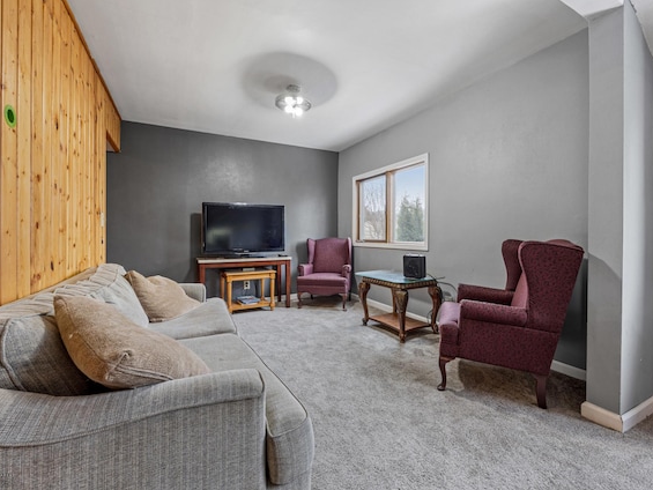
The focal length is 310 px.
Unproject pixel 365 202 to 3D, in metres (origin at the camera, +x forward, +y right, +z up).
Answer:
(4.90, 0.61, 0.67)

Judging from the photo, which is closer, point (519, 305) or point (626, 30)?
point (626, 30)

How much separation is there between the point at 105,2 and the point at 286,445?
268cm

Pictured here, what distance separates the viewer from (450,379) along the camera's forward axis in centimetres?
225

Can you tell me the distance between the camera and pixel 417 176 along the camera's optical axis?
3893 millimetres

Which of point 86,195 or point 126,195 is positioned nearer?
point 86,195

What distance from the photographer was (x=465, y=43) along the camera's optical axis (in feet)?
7.80

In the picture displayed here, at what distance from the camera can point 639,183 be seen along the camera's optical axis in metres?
1.82

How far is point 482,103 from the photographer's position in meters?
2.93

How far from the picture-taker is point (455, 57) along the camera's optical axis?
8.40ft

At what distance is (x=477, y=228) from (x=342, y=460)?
7.87ft

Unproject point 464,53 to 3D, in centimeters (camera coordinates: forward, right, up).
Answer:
(251, 110, 154)

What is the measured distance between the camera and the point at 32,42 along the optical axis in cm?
144

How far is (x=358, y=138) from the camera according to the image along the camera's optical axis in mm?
4663

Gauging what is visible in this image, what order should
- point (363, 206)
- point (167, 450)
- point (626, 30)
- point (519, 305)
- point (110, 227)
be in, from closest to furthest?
1. point (167, 450)
2. point (626, 30)
3. point (519, 305)
4. point (110, 227)
5. point (363, 206)

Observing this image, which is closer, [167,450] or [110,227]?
[167,450]

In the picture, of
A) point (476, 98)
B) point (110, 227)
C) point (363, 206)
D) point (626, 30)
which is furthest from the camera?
point (363, 206)

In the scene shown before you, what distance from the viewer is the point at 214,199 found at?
4458 mm

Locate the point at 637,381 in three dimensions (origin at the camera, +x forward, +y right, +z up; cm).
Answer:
(182, 177, -78)

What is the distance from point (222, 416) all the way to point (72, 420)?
1.12 feet

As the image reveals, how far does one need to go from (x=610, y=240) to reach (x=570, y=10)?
5.04 ft

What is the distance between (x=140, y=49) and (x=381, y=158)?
2985mm

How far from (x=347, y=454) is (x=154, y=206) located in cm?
388
